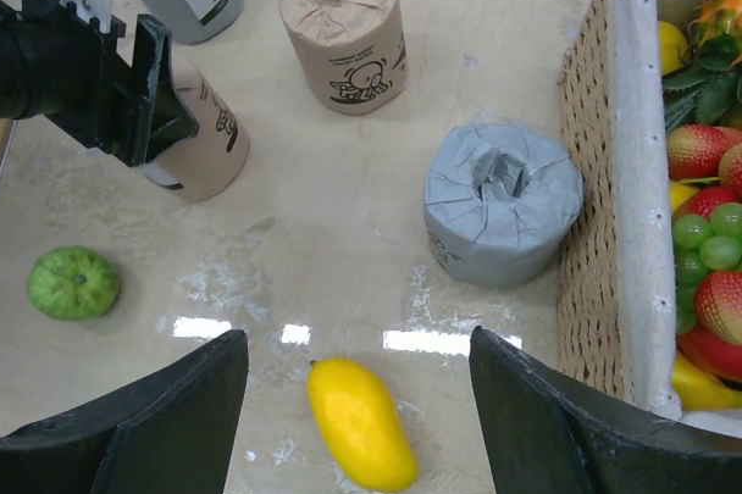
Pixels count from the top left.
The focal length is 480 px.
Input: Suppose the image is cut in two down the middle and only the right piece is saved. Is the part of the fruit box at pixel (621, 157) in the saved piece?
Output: yes
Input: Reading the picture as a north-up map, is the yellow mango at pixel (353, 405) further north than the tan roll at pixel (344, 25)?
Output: no
